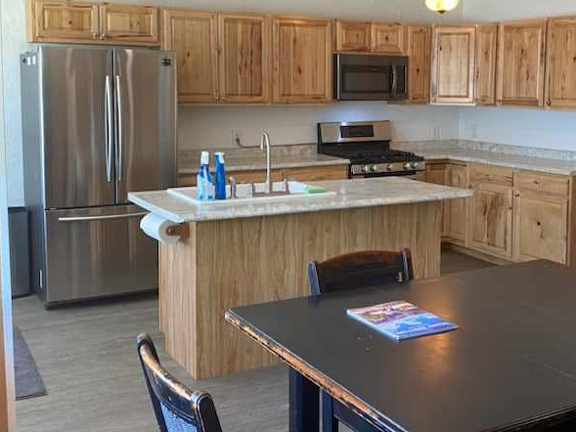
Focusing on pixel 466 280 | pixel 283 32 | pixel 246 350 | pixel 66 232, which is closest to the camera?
pixel 466 280

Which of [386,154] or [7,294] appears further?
[386,154]

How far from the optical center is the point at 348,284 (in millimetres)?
2749

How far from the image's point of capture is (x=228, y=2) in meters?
6.17

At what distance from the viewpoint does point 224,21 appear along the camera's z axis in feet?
19.1

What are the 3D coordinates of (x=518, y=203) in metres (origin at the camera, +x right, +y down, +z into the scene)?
(1.88, -0.10, 5.99)

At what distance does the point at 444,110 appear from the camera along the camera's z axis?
24.6 ft

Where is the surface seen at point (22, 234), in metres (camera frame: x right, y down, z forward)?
(-1.84, 0.12, 5.46)

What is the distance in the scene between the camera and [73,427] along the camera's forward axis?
3.56m

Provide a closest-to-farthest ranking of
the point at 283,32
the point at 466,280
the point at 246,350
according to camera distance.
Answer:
1. the point at 466,280
2. the point at 246,350
3. the point at 283,32

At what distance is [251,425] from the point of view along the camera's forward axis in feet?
11.5

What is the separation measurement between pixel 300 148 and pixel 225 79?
1.17 m

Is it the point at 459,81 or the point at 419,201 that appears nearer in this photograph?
the point at 419,201

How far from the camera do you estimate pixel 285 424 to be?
11.6ft

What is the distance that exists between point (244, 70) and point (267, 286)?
2426mm

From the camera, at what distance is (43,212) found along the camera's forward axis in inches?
202

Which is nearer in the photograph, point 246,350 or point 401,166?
point 246,350

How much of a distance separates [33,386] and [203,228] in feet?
3.89

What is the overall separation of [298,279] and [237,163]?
87.5 inches

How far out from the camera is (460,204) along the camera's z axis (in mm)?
6643

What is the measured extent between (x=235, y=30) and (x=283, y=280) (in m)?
2.54

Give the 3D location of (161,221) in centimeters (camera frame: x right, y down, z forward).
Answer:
(-62, 2, 381)

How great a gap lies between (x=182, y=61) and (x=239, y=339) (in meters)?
2.49
